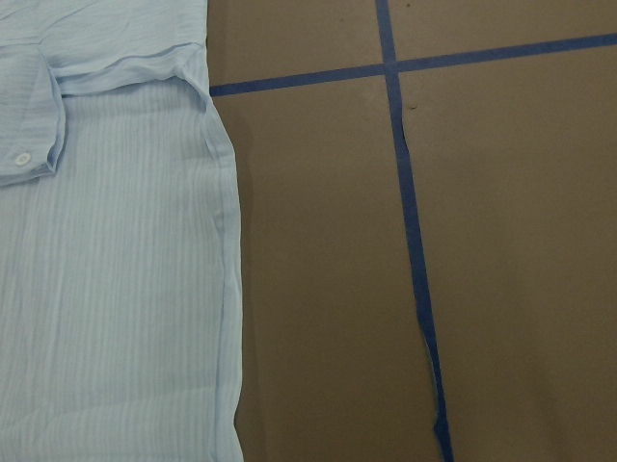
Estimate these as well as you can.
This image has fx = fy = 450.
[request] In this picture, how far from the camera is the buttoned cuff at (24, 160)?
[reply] 347 millimeters.
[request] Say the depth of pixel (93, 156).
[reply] 347 millimeters.
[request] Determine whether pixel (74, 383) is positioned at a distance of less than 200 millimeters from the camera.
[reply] No.
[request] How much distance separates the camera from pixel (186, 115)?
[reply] 345 millimeters.
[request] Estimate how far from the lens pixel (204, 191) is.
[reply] 323 millimeters.
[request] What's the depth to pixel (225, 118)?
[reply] 346 millimeters.
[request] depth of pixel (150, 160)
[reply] 339 millimeters.
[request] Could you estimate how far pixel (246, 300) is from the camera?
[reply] 300 millimeters.
